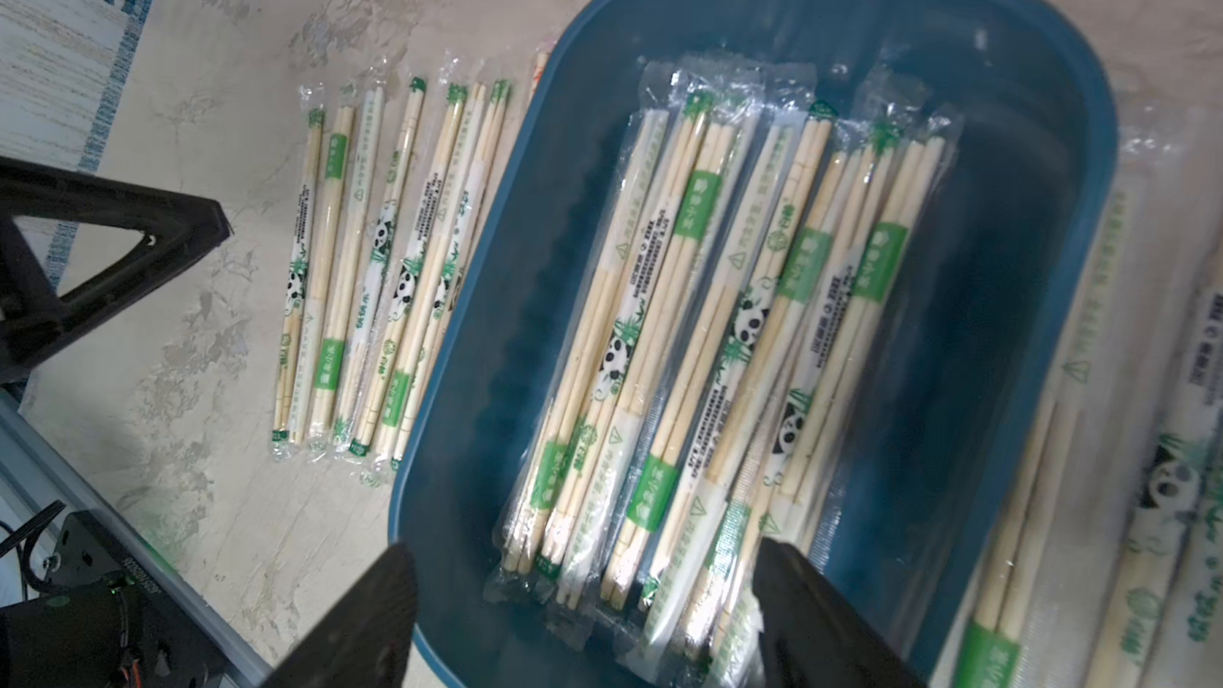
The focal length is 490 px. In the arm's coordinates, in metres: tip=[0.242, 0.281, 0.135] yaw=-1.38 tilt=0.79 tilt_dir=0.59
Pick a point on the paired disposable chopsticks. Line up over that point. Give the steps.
Paired disposable chopsticks: pixel (716, 323)
Going straight down, the gripper lands at: (690, 511)
Offset right in the picture ≈ 0.014 m
Offset up in the picture ≈ 0.069 m
Picture right, in the arm's axes = (cos(yaw), sin(yaw)) = (cos(-1.38), sin(-1.38)) = (0.190, -0.982)
Picture up, in the arm's axes = (-sin(yaw), cos(yaw)) = (0.982, 0.190)
Move = offset right · picture right + offset up · picture up = 0.014 · (0.190, -0.982) + 0.069 · (0.982, 0.190) = (0.070, -0.001) m
Goal = tip + move = (0.242, 0.281) + (0.070, -0.001) = (0.312, 0.280) m
Distance to move = √(0.070² + (-0.001)²) = 0.070 m
Lined up to begin with (within 0.02 m)? 0.070 ≥ 0.02, so no
